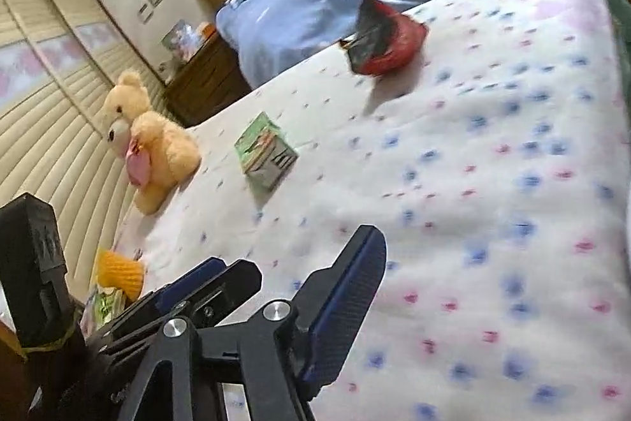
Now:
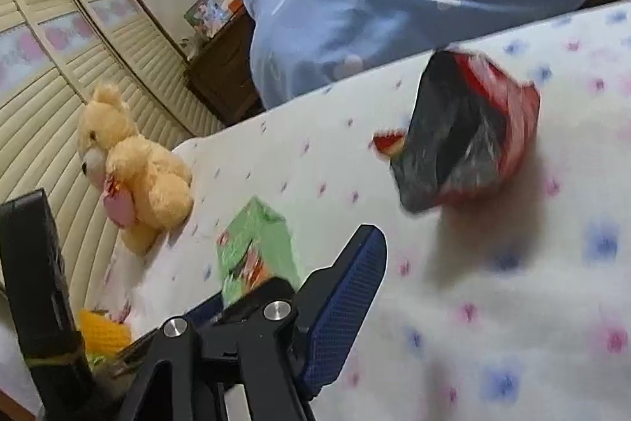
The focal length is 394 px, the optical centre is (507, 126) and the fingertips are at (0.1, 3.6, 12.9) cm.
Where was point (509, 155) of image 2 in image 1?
[402, 45]
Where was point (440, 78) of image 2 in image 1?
[371, 10]
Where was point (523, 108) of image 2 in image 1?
[416, 30]
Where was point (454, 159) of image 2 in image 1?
[377, 48]
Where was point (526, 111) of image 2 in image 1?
[417, 32]
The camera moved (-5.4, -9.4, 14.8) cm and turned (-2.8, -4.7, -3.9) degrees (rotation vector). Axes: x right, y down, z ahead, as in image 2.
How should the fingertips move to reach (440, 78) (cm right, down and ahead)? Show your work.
Match in image 1: (371, 10)
Lens distortion: too large to triangulate
Depth ≈ 13.2 cm
Right of the camera = (x - centre x) · depth / focal length = (440 - 507) · 13.2 / 394 = -2.2 cm
Down from the camera = (y - centre y) · depth / focal length = (78 - 126) · 13.2 / 394 = -1.6 cm
Offset = (right, down, depth) - fingertips = (-2.2, -1.6, 13.2) - (0.1, 3.6, 12.9) = (-2.3, -5.2, 0.3) cm
Would the fingertips close on that exact spot? no
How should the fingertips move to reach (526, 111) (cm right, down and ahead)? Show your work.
Match in image 1: (417, 32)
Lens distortion: too large to triangulate
Depth ≈ 16.9 cm
Right of the camera = (x - centre x) · depth / focal length = (526 - 507) · 16.9 / 394 = 0.8 cm
Down from the camera = (y - centre y) · depth / focal length = (111 - 126) · 16.9 / 394 = -0.6 cm
Offset = (right, down, depth) - fingertips = (0.8, -0.6, 16.9) - (0.1, 3.6, 12.9) = (0.7, -4.2, 4.0) cm
Would the fingertips close on that exact spot? no
